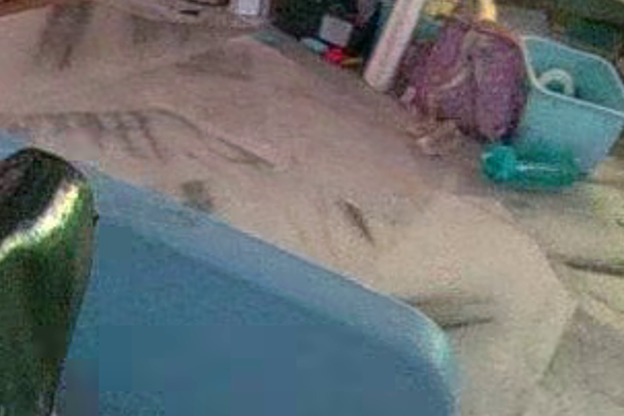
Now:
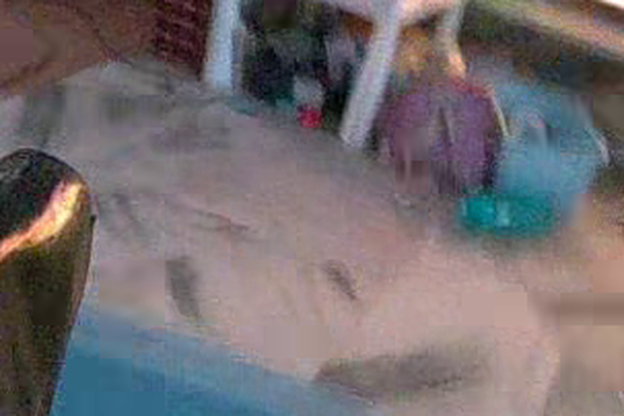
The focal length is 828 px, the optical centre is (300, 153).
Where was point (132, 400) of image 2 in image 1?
[173, 285]
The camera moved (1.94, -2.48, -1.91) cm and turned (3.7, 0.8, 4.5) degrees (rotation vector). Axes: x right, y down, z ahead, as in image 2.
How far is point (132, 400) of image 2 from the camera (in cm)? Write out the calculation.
Same point in image 1: (173, 285)
Lens distortion: small
Corrected for the turn = (173, 285) rotated by (-3.7, -0.8, -4.5) degrees = (172, 351)
Parallax in y = 351 - 400 = -49 px
Pixels from centre = 351 - 153 = 198 px
Depth = (focal length * move down - pixels from centre * move ahead) / parallax = (828 * (-2.48) - 198 * (-1.91)) / (-49) = (-2053.44 - (-378.18)) / (-49) = -1675.26 / (-49) = 34.2 cm
